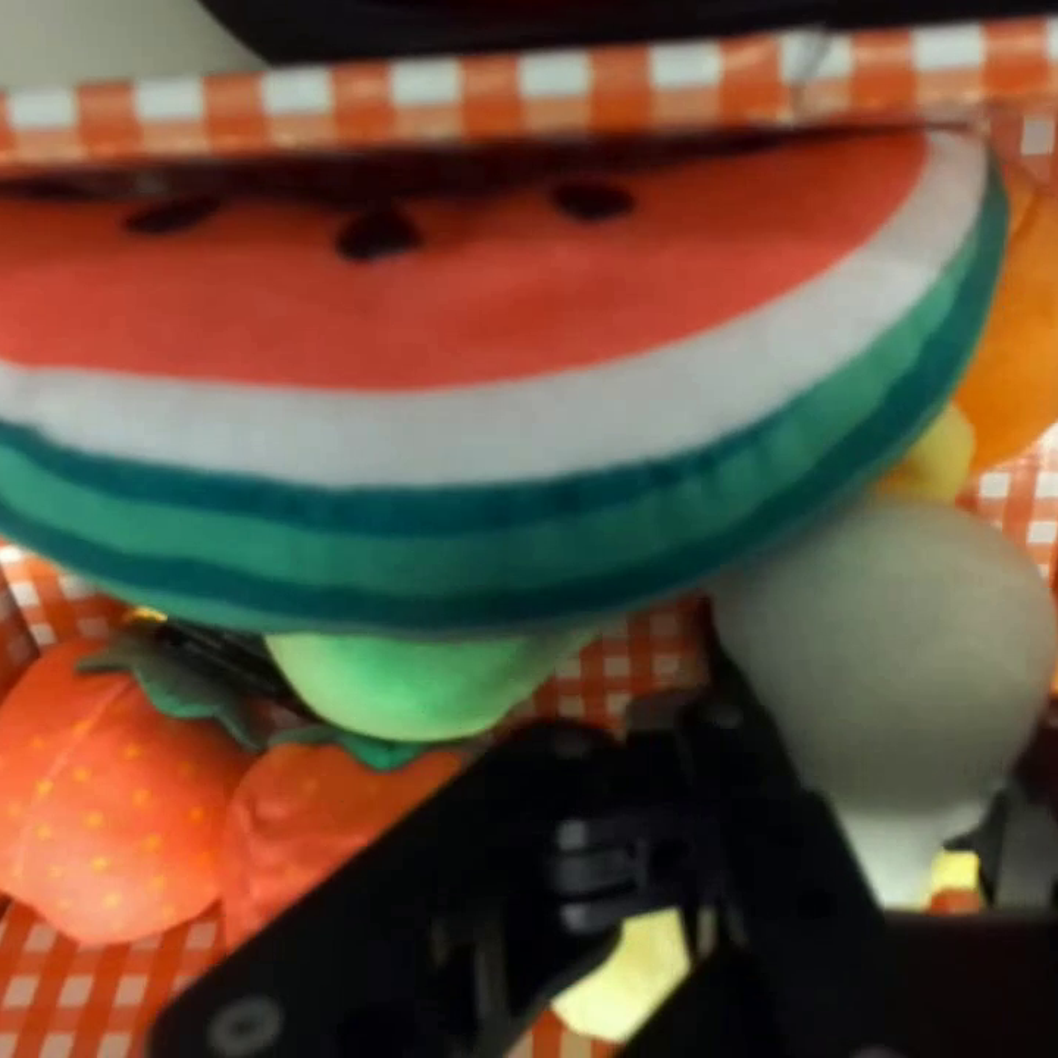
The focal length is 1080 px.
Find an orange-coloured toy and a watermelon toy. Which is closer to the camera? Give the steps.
Orange-coloured toy: at (103, 781), depth ≈ 18.9 cm
Watermelon toy: at (448, 416), depth ≈ 10.0 cm
Depths: 10.0 < 18.9
Answer: watermelon toy
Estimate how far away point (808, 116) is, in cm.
8.9
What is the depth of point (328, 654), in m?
0.16
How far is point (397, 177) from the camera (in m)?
0.12
